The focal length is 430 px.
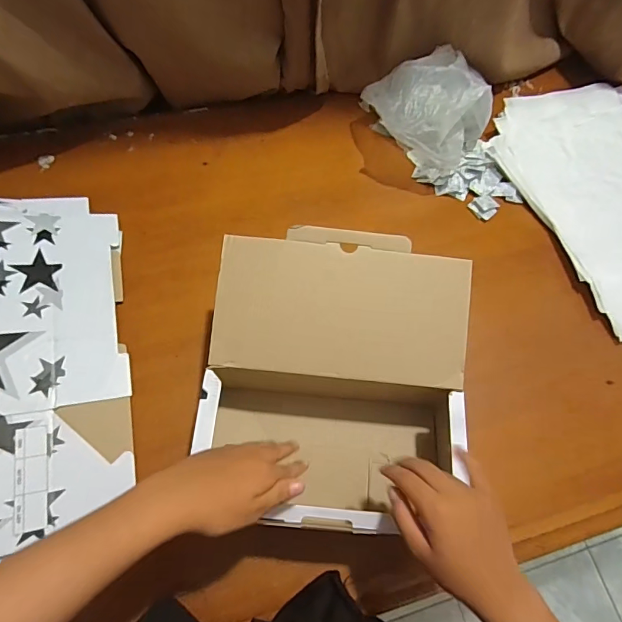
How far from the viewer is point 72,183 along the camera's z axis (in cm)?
64.5

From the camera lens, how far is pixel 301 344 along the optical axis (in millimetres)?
482

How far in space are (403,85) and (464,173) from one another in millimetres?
165

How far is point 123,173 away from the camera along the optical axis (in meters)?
0.663

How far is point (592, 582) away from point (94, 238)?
4.653 ft

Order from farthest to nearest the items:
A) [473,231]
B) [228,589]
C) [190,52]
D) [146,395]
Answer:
[473,231]
[190,52]
[146,395]
[228,589]

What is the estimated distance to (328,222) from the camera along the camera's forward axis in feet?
2.230

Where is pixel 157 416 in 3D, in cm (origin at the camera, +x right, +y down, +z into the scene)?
(-18.9, 13.0, 53.2)

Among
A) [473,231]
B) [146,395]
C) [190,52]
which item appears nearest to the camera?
[146,395]

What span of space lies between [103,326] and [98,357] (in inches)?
1.71

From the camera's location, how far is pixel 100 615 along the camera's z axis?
1.661 feet

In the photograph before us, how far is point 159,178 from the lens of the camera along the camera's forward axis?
2.188ft

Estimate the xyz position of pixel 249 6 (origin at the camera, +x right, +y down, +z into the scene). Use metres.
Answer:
(-0.082, -0.404, 0.573)

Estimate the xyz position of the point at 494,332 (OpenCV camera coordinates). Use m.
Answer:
(0.265, 0.031, 0.623)

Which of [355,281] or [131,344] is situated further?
[131,344]

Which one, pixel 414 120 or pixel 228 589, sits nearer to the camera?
pixel 228 589

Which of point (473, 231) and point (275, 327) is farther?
point (473, 231)

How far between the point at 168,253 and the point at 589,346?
60.5cm

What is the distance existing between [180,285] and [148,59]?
12.62 inches

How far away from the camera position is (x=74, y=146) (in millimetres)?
693

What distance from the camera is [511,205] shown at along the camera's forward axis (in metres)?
0.677

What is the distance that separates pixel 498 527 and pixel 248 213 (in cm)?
52.0

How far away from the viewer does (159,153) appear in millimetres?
689
